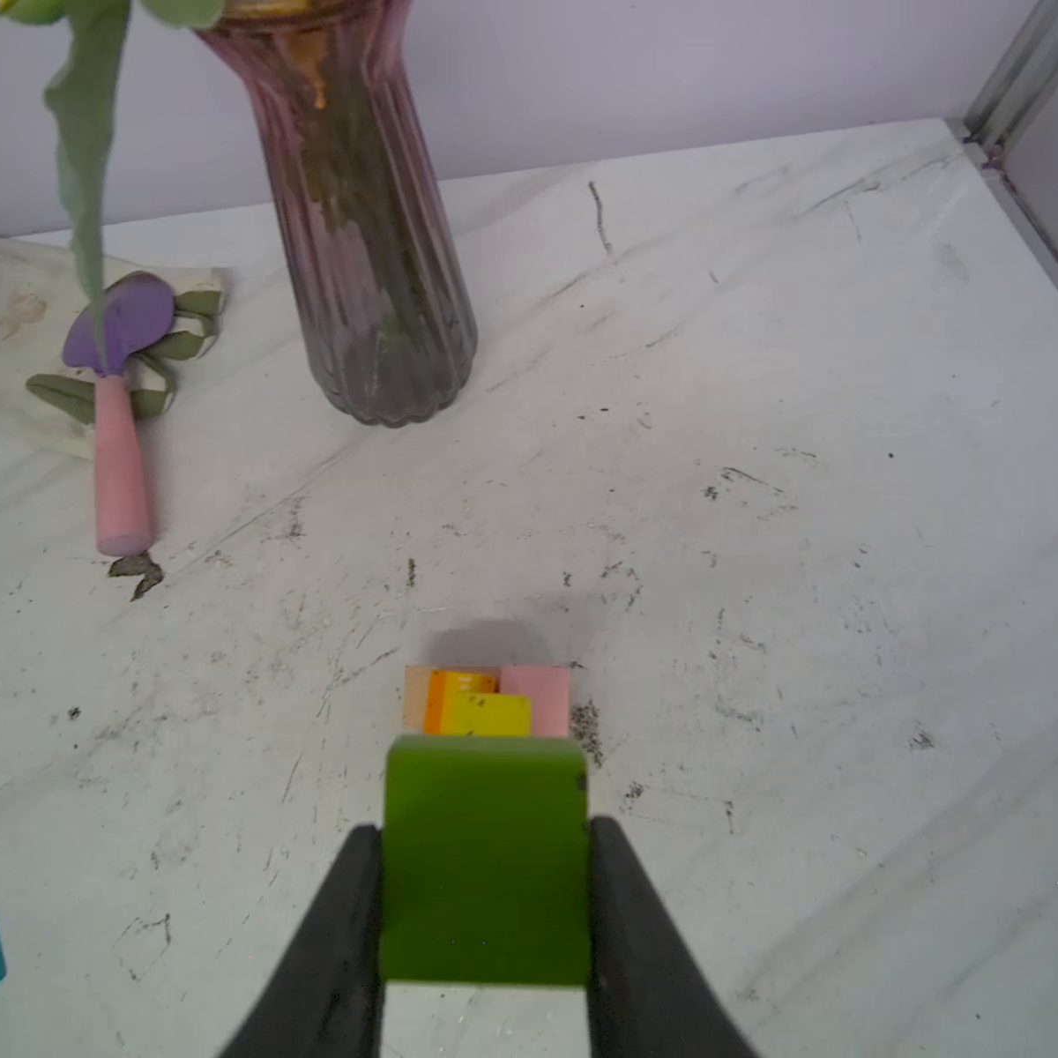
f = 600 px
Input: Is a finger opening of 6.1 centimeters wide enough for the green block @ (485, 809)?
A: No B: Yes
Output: B: Yes
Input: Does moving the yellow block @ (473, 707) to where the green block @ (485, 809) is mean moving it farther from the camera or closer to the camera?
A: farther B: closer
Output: B: closer
